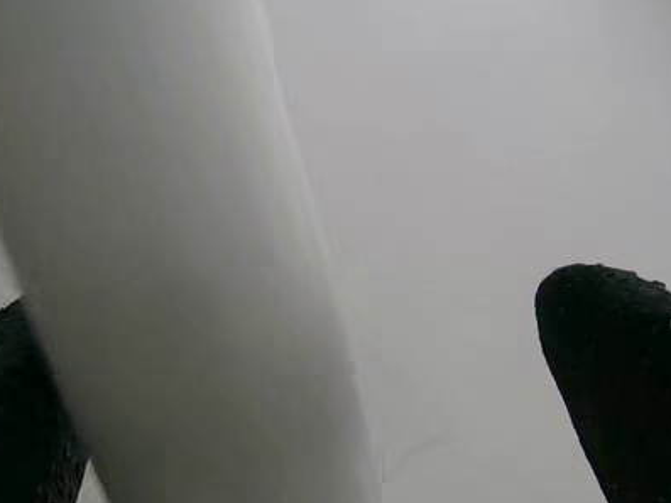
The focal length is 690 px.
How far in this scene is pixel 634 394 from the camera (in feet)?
0.270

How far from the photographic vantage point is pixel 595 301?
0.301 ft

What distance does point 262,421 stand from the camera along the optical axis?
0.078 metres

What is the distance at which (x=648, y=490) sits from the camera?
0.261 ft

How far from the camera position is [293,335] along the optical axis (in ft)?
0.256

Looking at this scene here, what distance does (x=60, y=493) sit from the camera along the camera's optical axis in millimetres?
76

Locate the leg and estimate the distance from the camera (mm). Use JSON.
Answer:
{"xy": [137, 257], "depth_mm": 70}

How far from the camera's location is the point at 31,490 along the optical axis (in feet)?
0.231

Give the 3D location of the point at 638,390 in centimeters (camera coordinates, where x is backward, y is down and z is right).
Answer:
(-8.2, 1.6, 3.5)

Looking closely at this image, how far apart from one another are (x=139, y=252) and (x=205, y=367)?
0.015 m

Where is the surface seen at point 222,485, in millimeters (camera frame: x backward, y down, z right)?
(-79, 27, -13)

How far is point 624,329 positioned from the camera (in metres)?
0.085

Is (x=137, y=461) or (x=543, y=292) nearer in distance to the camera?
(x=137, y=461)

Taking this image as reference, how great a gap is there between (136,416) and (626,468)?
0.058 metres

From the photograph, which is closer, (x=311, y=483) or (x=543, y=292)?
(x=311, y=483)
